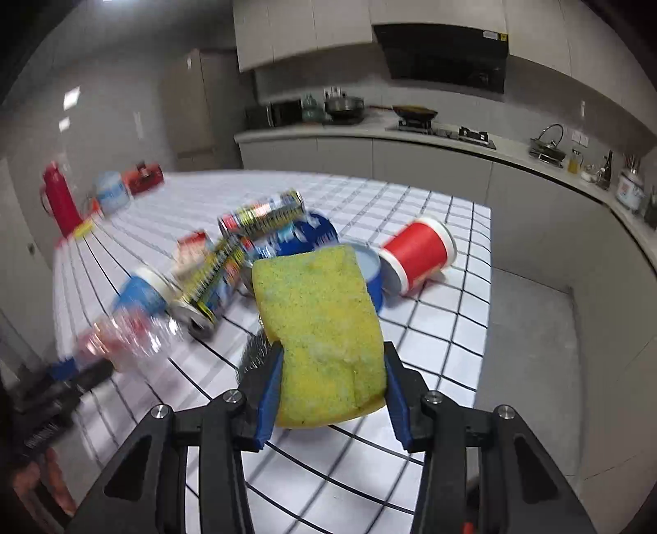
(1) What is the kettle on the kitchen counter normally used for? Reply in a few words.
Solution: Boiling water
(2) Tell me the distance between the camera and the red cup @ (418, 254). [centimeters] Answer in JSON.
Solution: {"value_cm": 23.9}
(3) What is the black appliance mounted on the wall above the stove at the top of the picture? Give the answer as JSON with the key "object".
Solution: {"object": "range hood"}
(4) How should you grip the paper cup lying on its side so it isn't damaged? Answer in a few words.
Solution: Gently, without crushing it
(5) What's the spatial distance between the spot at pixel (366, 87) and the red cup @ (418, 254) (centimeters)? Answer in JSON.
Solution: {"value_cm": 209.2}
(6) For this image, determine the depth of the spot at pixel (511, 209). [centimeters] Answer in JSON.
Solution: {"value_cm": 120.9}
